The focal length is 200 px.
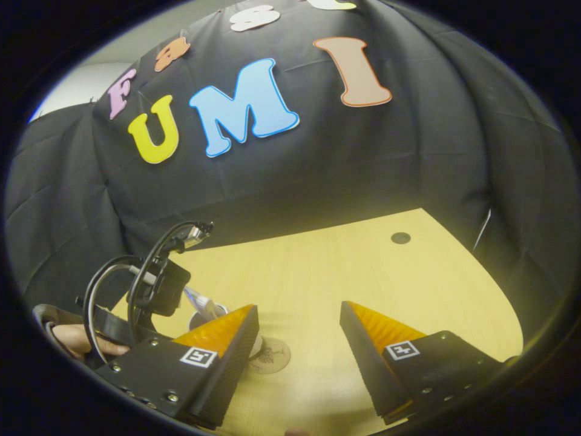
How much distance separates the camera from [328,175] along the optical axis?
55.9cm

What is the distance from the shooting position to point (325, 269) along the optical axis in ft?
1.473

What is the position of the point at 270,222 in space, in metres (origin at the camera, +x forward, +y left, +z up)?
(0.685, 0.072, -0.018)

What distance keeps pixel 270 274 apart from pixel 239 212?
1.029ft

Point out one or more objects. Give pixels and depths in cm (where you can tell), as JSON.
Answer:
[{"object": "round patterned coaster", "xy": [273, 355], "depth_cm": 25.5}, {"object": "cup", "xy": [202, 316]}, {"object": "pale wooden table", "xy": [329, 272], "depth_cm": 43.4}]

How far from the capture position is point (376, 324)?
0.319ft

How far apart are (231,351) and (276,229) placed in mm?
618

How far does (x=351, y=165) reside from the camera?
528 mm

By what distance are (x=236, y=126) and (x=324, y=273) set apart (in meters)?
0.554

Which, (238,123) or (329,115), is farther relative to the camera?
(238,123)

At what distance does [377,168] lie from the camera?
1.702 ft

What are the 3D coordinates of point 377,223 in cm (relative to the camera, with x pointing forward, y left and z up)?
(57.2, -27.6, -1.7)

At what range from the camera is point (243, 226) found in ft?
2.367

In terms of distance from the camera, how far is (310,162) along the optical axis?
0.548 m

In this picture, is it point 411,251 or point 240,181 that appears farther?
point 240,181

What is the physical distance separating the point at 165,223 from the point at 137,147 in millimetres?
452

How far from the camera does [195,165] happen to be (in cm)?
65.8

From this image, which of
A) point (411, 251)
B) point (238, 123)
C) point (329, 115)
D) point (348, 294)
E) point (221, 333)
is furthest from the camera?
point (238, 123)
